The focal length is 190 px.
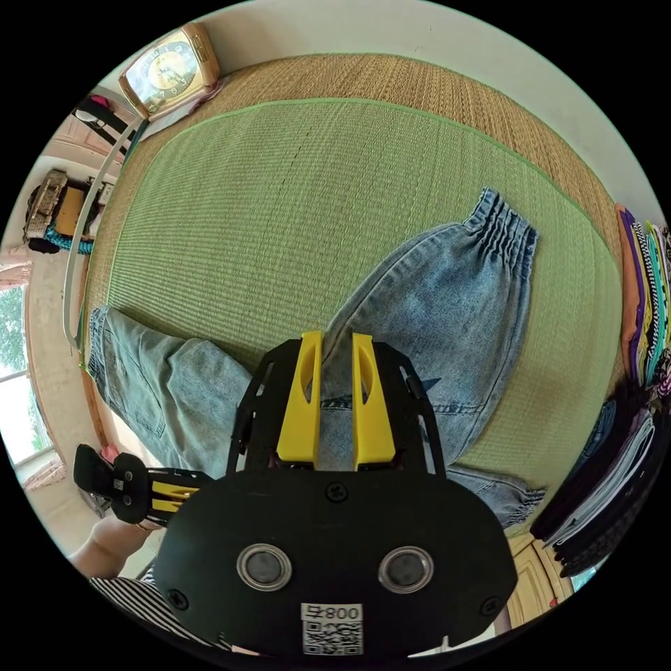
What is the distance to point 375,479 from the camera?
47 millimetres
